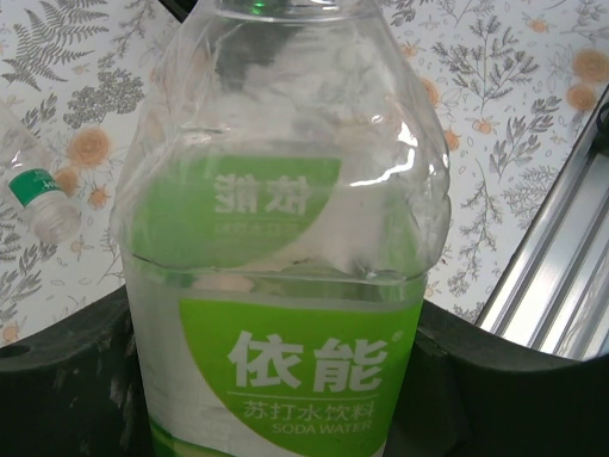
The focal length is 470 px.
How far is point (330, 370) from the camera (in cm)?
8.4
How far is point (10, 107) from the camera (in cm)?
47.0
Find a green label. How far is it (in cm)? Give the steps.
Location: (33, 183)
Edge pixels: (14, 194), (50, 176)
Span in the image = sqrt((50 - 14)^2 + (194 - 176)^2) = 40 px
True span ≈ 3.2 cm
Depth = focal length * true span / span in the image = 470 * 3.2 / 40 = 37.6 cm
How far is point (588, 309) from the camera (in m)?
0.390
